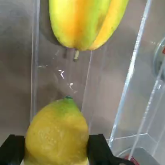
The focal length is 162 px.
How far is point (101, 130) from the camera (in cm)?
27.0
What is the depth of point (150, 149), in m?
0.338
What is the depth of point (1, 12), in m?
0.156
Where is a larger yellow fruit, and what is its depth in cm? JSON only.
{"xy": [86, 13], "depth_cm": 12.2}
